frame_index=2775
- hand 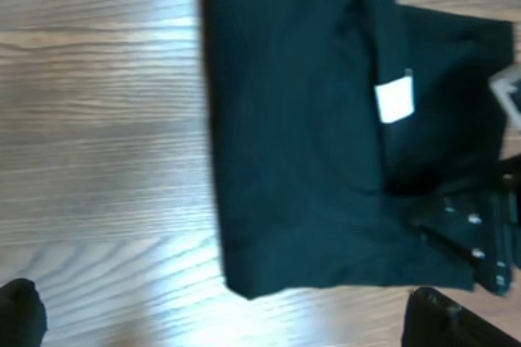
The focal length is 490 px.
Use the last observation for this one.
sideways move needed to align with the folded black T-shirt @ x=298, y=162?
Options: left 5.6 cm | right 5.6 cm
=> right 5.6 cm
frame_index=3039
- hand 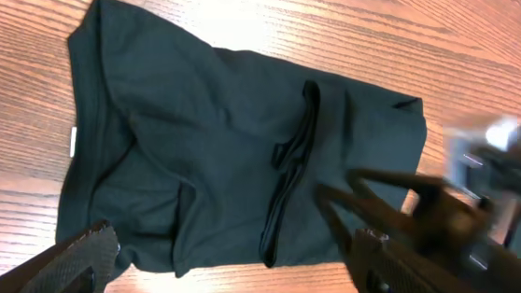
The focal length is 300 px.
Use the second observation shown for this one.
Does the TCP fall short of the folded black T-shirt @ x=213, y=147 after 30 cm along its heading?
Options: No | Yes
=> No
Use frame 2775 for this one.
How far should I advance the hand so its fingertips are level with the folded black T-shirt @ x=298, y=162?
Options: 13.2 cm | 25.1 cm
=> 25.1 cm
